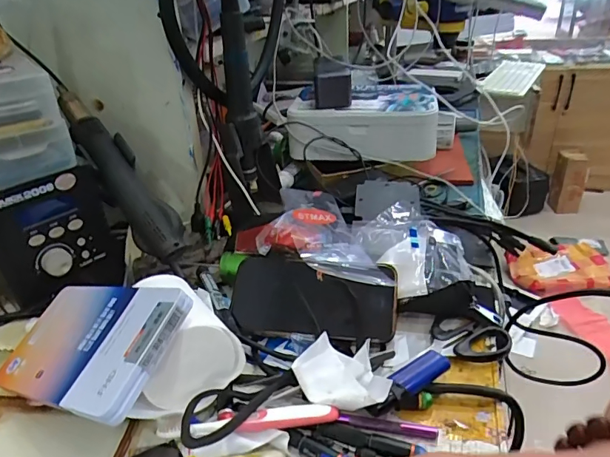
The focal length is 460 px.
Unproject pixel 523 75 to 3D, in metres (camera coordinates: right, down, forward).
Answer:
(0.616, -0.432, 1.295)

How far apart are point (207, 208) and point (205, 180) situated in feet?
0.131

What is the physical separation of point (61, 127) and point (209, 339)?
241 mm

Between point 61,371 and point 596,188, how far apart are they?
2.436 m

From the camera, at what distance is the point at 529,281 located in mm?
1686

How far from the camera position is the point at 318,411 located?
0.354 m

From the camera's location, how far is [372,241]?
0.494 m

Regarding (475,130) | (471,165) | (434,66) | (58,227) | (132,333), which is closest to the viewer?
(132,333)

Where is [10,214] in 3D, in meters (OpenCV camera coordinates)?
(-0.273, -0.013, 0.426)

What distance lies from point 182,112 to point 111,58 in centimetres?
10.3

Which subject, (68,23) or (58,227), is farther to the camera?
(68,23)

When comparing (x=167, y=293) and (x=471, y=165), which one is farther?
(x=471, y=165)

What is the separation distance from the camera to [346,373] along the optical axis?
14.90 inches

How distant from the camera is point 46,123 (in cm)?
41.0

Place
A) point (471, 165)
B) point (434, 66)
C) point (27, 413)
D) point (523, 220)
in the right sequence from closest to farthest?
point (27, 413), point (471, 165), point (434, 66), point (523, 220)

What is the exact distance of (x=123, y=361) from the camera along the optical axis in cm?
31.5

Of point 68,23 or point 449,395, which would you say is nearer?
point 449,395

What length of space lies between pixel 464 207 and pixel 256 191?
0.967ft

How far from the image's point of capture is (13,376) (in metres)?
0.380

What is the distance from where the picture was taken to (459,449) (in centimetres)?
34.2

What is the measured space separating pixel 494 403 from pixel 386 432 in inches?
3.78

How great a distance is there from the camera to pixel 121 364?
12.36 inches

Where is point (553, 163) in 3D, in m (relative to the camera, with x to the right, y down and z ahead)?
(1.185, -0.313, 2.186)
